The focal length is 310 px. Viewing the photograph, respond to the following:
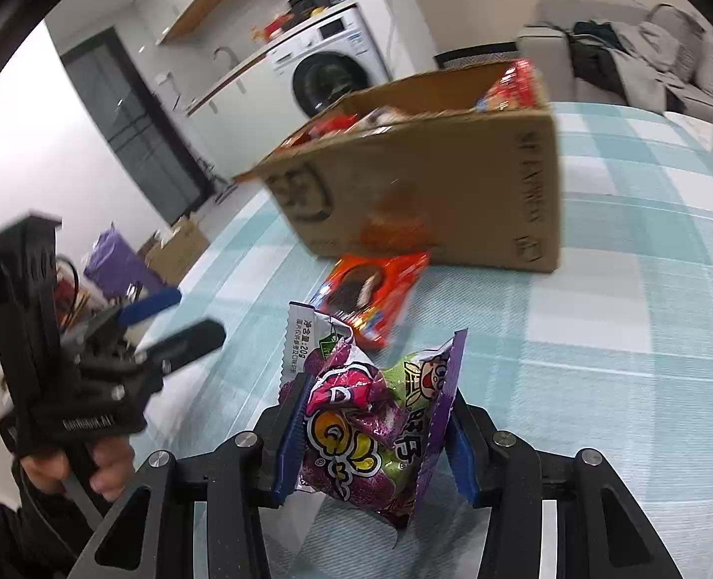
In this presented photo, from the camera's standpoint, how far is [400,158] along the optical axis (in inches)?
6.60

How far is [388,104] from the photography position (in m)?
0.300

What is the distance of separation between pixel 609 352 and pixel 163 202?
3332 mm

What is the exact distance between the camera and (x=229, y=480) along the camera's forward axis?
2.27 inches

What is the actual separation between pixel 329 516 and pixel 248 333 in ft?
0.615

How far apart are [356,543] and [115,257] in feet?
5.836

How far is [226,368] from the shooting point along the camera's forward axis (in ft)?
0.846

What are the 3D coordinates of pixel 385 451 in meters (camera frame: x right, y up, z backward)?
(0.010, -0.055, -0.093)

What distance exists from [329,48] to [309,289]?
182.9 cm

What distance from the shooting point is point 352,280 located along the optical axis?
204mm

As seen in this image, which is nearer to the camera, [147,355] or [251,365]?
[147,355]

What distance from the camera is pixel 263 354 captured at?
25.1 cm

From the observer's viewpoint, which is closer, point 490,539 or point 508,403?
point 490,539

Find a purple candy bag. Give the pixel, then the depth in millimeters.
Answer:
[375, 425], 94 millimeters

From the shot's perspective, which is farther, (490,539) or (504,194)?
(504,194)

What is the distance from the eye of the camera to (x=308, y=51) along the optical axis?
4.759 feet

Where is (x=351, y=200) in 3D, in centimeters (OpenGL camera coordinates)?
(-0.4, 6.4, -21.3)

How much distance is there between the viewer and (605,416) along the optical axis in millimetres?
110
